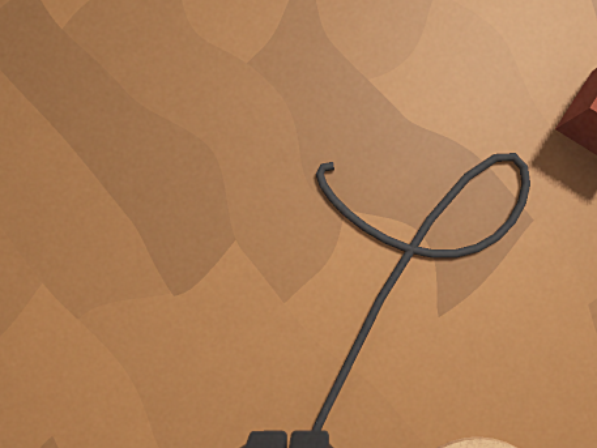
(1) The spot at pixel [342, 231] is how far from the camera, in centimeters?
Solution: The camera is 27 cm from the spot at pixel [342, 231].
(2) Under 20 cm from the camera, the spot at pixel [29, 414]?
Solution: no
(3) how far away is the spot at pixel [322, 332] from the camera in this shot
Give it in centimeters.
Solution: About 27 cm.
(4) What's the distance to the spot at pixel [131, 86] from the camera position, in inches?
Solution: It's about 11 in away.
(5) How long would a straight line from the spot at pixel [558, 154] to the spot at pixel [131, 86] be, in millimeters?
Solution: That's roughly 243 mm.
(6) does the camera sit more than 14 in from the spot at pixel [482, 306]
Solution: no
